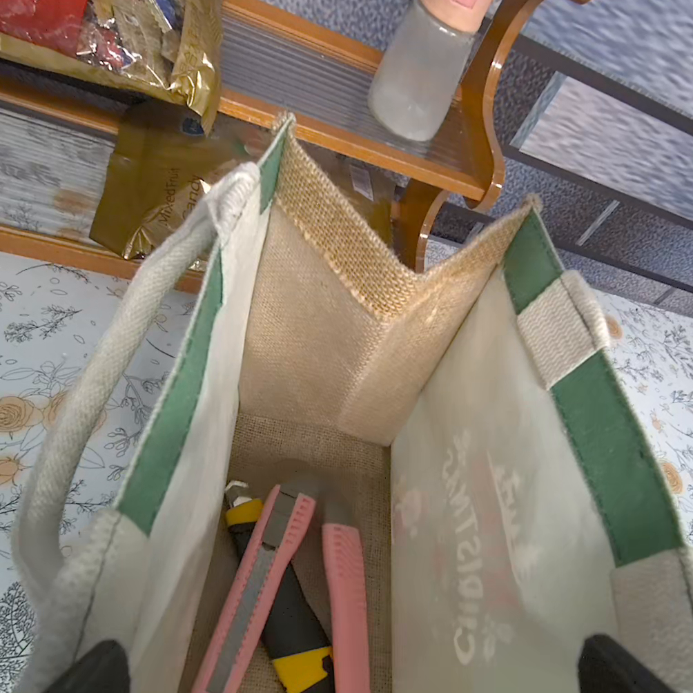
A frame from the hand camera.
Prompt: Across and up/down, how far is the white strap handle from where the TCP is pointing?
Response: left by 3.6 centimetres and up by 7.7 centimetres

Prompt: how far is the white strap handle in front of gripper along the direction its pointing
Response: approximately 10.9 centimetres

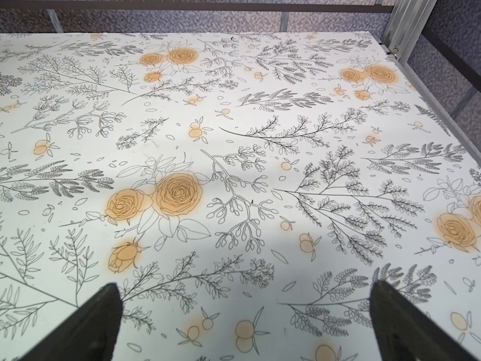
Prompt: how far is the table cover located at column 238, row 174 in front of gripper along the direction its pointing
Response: approximately 12.7 centimetres

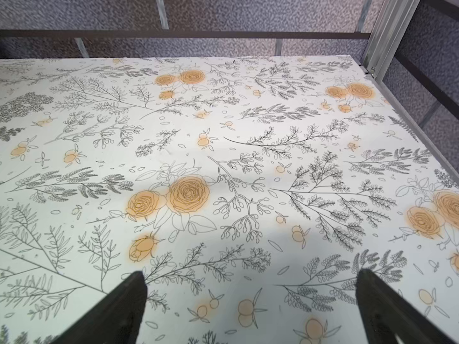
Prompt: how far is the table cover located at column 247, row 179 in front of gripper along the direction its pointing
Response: approximately 12.4 centimetres

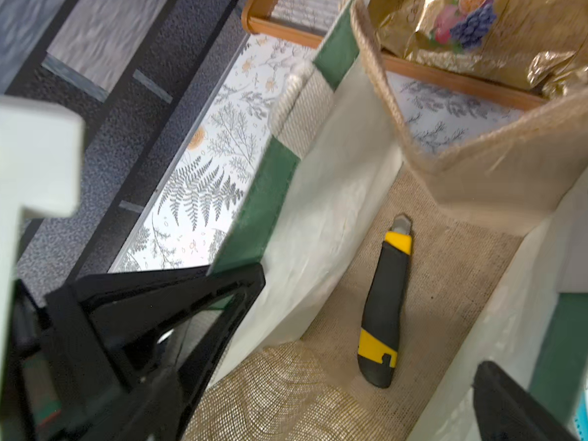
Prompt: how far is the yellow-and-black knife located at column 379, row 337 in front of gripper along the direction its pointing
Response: approximately 17.0 centimetres

